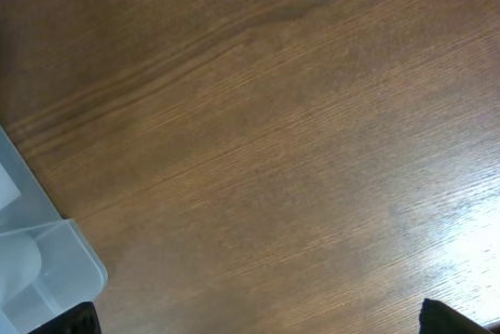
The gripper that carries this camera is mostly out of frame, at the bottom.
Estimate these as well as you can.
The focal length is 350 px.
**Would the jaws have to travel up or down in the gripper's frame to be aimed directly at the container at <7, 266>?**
down

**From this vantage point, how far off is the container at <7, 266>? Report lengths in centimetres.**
27.7

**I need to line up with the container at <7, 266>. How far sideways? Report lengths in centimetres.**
left by 19.6

